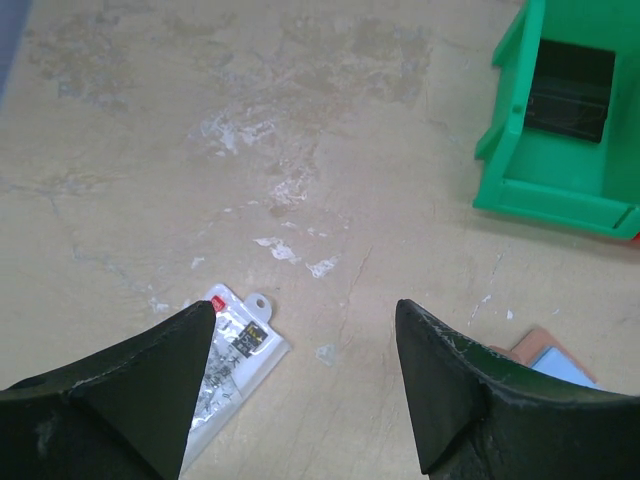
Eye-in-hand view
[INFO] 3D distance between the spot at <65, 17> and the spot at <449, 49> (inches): 15
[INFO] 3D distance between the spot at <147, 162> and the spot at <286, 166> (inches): 5
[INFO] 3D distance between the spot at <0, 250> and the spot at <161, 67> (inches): 9
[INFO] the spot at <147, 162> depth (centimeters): 35
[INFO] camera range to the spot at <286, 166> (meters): 0.34
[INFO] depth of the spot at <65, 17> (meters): 0.38
